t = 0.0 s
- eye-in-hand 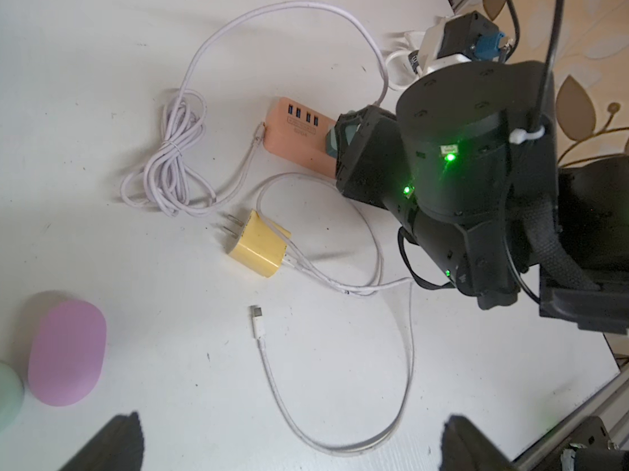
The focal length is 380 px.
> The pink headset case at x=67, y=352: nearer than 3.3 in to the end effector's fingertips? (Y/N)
N
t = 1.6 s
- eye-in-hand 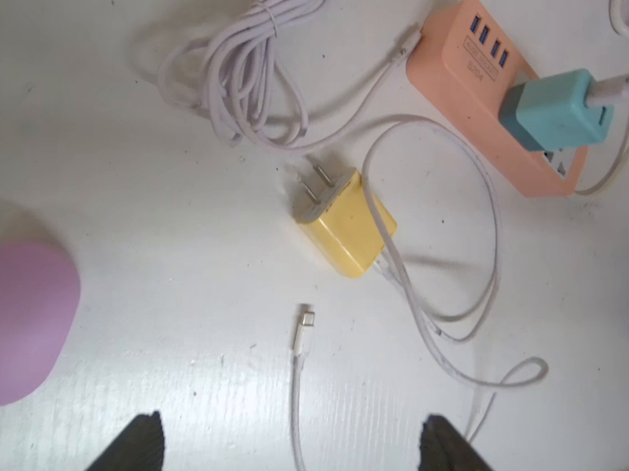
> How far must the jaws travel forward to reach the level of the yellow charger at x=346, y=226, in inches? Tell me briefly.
Roughly 4.6 in.
